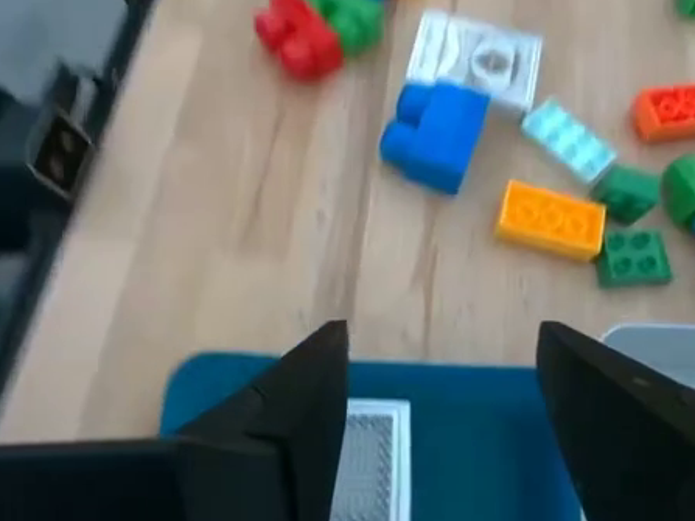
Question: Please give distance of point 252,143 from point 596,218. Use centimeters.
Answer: About 23.3 centimeters, straight-line.

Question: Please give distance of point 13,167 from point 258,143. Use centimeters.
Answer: About 13.9 centimeters, straight-line.

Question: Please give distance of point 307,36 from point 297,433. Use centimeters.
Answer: About 33.3 centimeters, straight-line.

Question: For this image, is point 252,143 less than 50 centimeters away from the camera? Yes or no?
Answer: Yes.

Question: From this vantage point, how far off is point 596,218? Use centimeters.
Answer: The camera is 30.2 centimeters from point 596,218.

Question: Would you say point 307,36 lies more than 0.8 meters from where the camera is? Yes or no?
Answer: No.

